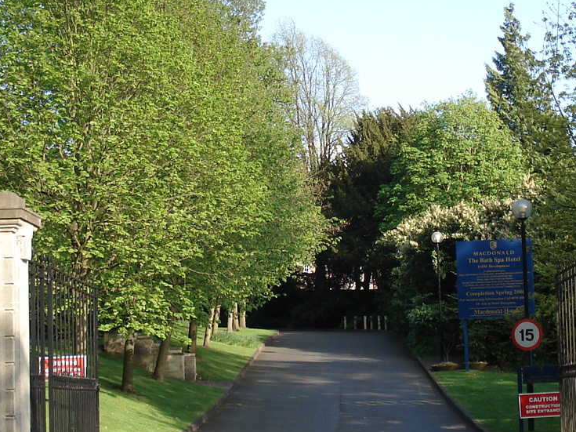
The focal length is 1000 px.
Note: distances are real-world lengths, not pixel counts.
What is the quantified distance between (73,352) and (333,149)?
53172mm

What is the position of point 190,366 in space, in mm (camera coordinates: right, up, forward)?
(-3207, -4981, 33054)

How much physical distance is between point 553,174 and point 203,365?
18.3 metres

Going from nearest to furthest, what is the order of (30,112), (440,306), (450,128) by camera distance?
1. (30,112)
2. (440,306)
3. (450,128)

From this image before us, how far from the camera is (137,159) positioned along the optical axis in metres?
22.3

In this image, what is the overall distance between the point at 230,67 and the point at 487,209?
14.6 metres

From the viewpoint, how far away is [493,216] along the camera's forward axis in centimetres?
4052

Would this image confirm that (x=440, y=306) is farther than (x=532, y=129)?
Yes

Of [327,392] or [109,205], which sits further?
[327,392]

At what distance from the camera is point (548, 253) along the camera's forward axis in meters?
24.3

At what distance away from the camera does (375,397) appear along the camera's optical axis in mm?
29649

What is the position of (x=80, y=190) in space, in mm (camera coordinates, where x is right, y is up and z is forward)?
(-4602, 548, 22423)

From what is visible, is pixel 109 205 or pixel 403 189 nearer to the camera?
pixel 109 205

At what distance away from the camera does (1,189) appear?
22.1 meters

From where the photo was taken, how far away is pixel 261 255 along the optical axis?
32.1 meters

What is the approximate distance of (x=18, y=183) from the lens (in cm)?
2219

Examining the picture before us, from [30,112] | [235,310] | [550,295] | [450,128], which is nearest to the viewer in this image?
[30,112]

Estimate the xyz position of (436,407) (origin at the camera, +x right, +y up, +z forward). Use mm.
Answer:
(4133, -5307, 27476)

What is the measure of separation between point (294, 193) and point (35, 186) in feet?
54.7

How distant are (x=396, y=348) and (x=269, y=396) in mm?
17065

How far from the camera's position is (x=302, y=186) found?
48.4 meters

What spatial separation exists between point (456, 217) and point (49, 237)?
23.0 meters

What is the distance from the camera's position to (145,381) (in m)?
29.1
